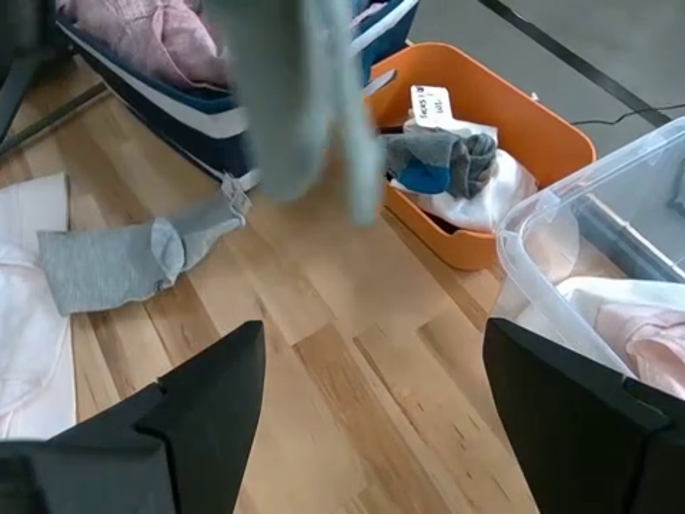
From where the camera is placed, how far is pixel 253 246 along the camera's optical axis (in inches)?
16.71

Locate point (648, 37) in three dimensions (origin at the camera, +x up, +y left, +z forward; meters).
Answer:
(0.907, -1.267, 1.908)

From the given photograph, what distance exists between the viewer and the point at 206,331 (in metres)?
0.382

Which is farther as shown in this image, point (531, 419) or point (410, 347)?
point (410, 347)

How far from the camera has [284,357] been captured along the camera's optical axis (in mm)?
370

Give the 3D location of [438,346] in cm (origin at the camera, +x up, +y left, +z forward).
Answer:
(-7.2, -7.7, 37.2)

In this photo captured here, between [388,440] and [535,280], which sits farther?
[388,440]

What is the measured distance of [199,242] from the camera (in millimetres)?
421

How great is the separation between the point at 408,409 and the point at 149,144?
0.378 m

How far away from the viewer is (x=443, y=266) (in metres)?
0.409

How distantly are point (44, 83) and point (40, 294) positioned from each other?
0.303 meters

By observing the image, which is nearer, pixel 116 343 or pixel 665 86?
pixel 116 343

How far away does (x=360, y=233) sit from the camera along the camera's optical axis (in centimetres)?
42.9

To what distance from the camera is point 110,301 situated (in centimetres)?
38.7

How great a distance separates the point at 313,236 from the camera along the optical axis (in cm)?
42.8

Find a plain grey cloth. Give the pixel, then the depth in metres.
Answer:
[107, 264], 0.398 metres

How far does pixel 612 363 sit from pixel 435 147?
0.215 m

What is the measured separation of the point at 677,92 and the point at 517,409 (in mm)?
2146
